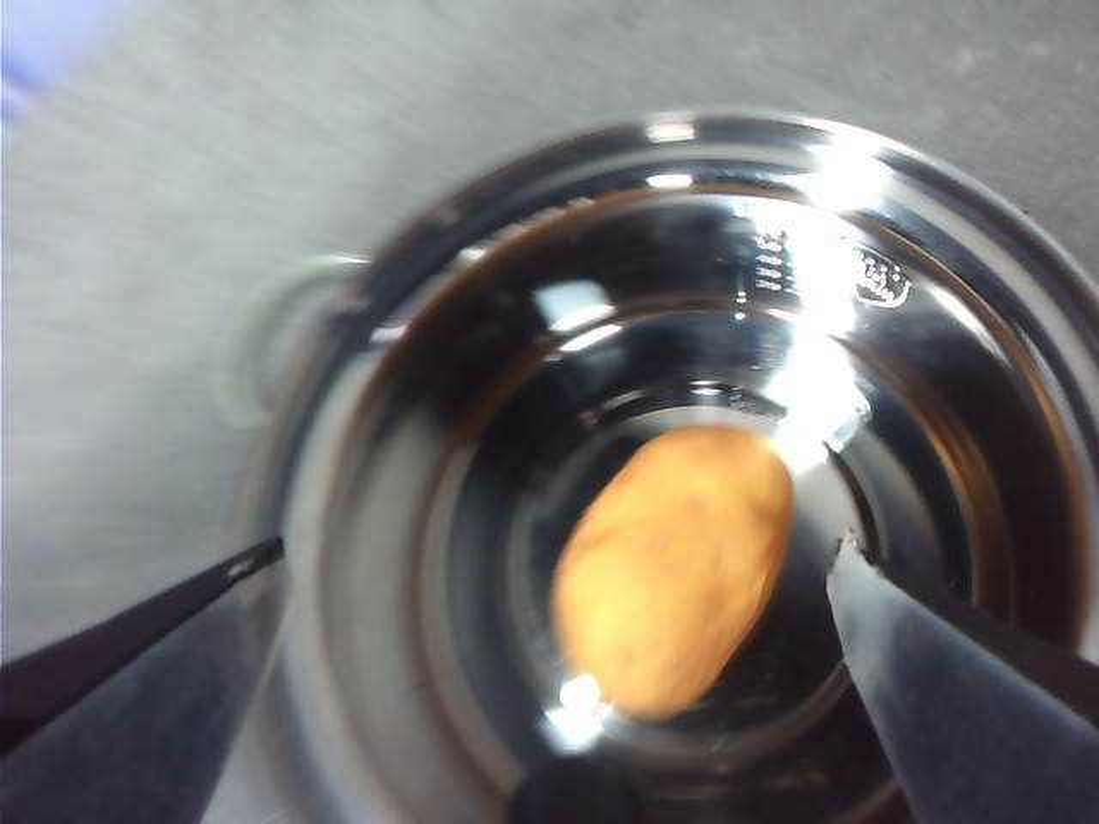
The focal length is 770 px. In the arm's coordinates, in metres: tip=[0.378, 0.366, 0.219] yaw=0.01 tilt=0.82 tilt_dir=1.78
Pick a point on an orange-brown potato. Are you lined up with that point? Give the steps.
Orange-brown potato: pixel (673, 569)
Going straight down, the gripper lands at: (630, 638)
Gap right in the picture ~ 0.013 m
Gap up in the picture ~ 0.017 m
Picture right, in the arm's axes = (cos(yaw), sin(yaw)) = (cos(0.01), sin(0.01)) = (1.000, 0.010)
Picture up, in the arm's axes = (-sin(yaw), cos(yaw)) = (-0.010, 1.000)
Move = gap right * picture right + gap up * picture up = 0.013 * (1.000, 0.010) + 0.017 * (-0.010, 1.000) = (0.013, 0.017) m
Goal = tip + move = (0.378, 0.366) + (0.013, 0.017) = (0.391, 0.383) m
Distance to move = sqrt(0.013**2 + 0.017**2) = 0.021 m
Lined up (within 0.02 m)? 0.021 >= 0.02, so no
